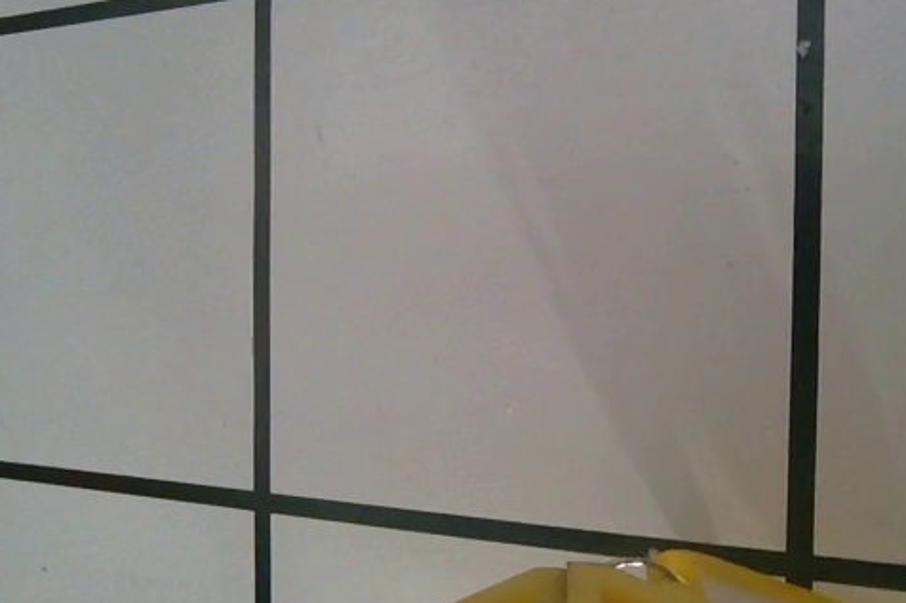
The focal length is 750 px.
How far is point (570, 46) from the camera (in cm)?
12.3
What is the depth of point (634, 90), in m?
0.120
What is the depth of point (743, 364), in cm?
11.6
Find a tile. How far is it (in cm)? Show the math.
Pixel: (98, 151)
Opposite edges: (97, 25), (97, 468)
Size in the image = 468 - 25 = 443 px
Actual size ~ 9.4 cm
Distance = focal length * actual size / size in the image = 750 * 9.4 / 443 = 15.9 cm
